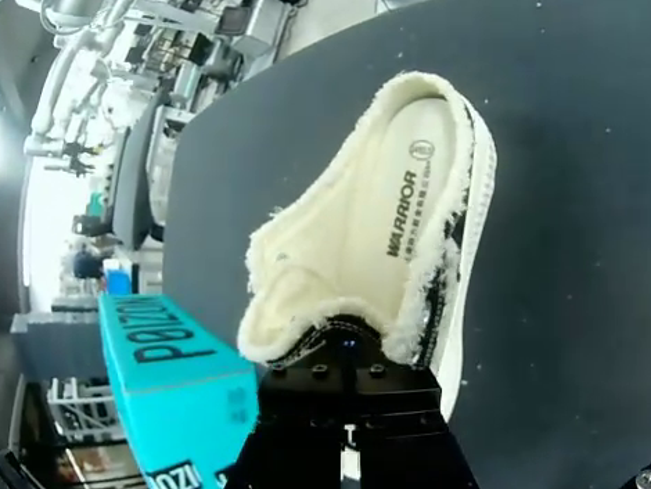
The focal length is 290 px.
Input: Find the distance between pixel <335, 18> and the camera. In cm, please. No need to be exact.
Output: About 129 centimeters.
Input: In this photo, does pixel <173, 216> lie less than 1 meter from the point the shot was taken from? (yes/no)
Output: Yes.
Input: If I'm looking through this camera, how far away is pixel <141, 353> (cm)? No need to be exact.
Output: About 27 centimeters.
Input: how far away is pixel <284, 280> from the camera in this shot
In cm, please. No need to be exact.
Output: About 13 centimeters.
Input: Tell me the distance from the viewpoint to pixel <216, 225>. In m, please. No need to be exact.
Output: About 0.39 meters.
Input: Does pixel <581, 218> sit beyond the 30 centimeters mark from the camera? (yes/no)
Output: No.
